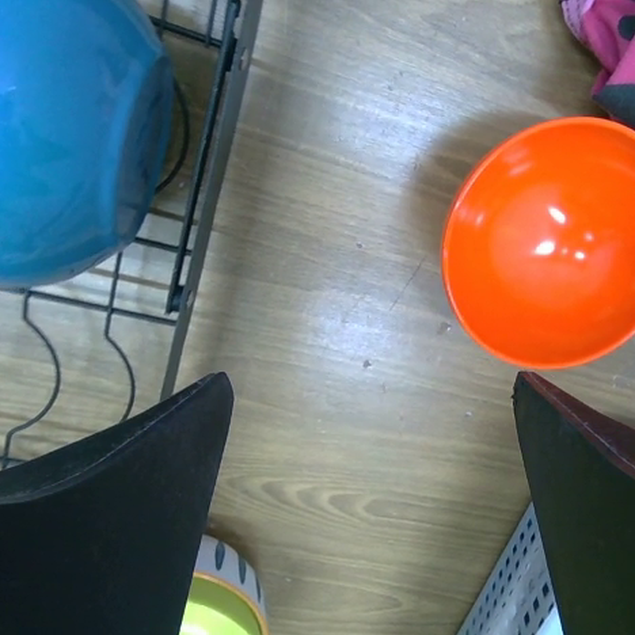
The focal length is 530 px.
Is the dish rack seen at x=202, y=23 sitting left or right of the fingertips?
Left, that's it.
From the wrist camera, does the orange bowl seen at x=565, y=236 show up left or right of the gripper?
I'd say right.
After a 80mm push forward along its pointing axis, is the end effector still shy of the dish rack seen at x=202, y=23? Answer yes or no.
yes
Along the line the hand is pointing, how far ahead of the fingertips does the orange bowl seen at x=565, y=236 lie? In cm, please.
11.4cm along the approach axis.
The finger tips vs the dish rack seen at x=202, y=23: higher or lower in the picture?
In the picture, the finger tips appear lower than the dish rack seen at x=202, y=23.
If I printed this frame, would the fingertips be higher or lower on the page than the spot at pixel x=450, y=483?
The fingertips are higher in the frame.
